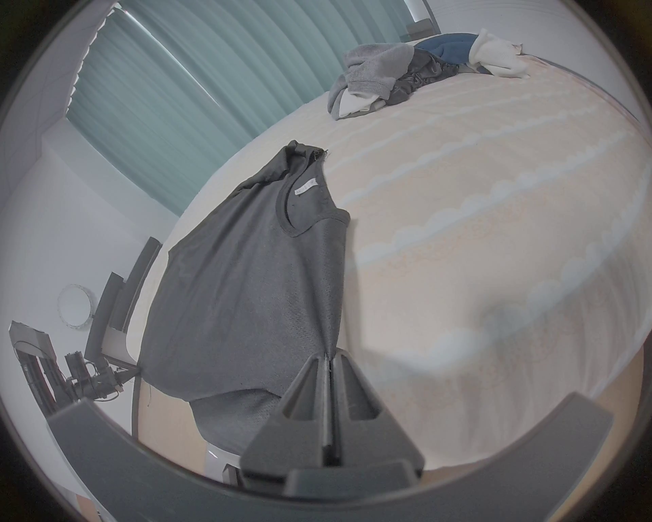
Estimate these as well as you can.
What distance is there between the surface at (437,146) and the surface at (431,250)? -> 13.1 cm.
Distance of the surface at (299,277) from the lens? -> 13.1 cm.
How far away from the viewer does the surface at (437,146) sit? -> 14.5 cm.
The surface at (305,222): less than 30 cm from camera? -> Yep.
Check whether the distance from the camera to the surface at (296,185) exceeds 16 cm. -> Yep.
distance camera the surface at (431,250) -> 10.4 cm.
